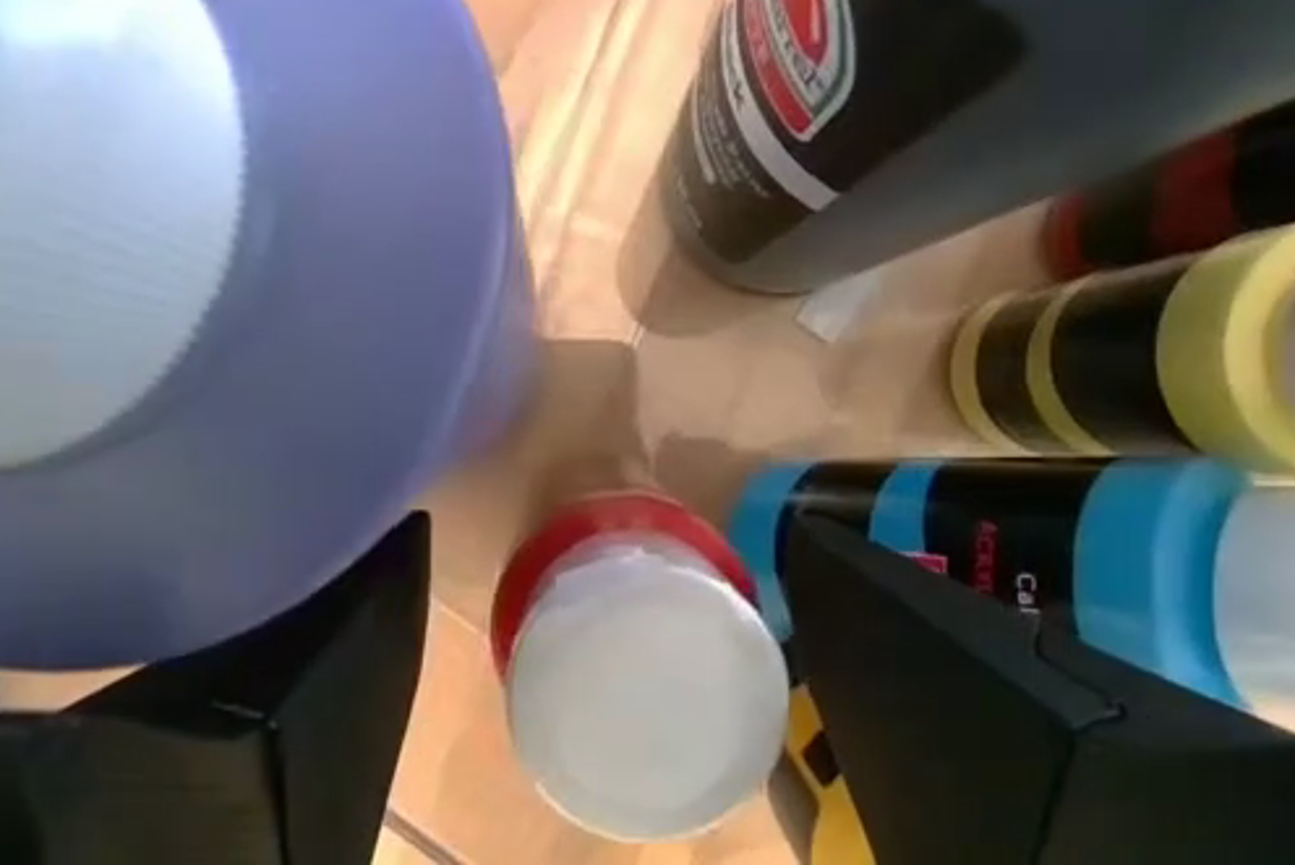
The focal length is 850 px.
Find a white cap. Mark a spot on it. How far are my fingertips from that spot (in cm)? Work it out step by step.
Where the fingertips would meet: at (605, 551), depth ≈ 11.0 cm
White cap: at (643, 670), depth ≈ 7.9 cm
Ahead = object depth − fingertip depth = 7.9 − 11.0 = -3.1 cm
Right of the fingertips ≈ 0.1 cm
Down from the fingertips ≈ 0.6 cm
Straight-line distance = √(ahead² + right² + down²) = √((-3.1)² + 0.1² + 0.6²) = 3.2 cm
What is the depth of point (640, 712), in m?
0.08
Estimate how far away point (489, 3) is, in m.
0.18
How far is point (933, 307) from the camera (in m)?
0.18
